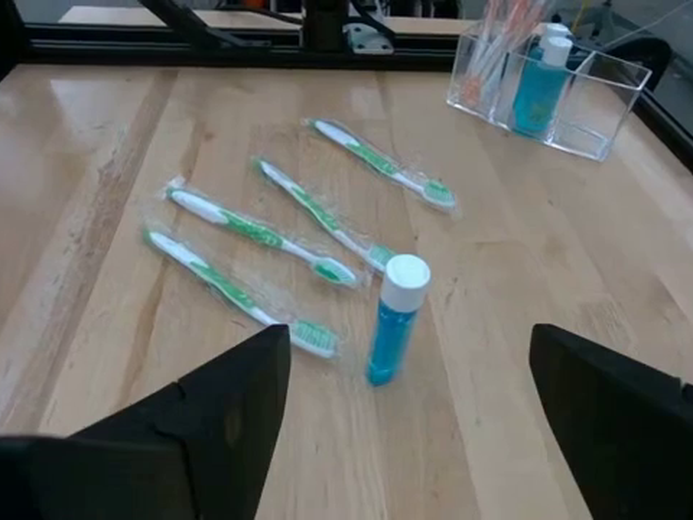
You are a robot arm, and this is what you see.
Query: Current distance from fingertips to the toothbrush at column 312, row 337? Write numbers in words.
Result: Eight inches.
